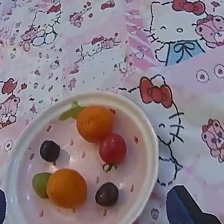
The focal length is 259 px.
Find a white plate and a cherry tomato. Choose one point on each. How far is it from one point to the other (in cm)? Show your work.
White plate: pixel (21, 221), depth ≈ 28.2 cm
Cherry tomato: pixel (112, 148), depth ≈ 27.2 cm
Gap across the image ≈ 13.6 cm
Depth gap = 28.2 - 27.2 = 1.0 cm
Distance = √(gap across the image² + depth gap²) = √(13.6² + 1.0²) = 13.6 cm
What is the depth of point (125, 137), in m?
0.290
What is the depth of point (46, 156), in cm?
32.2
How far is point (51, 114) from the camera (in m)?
0.348
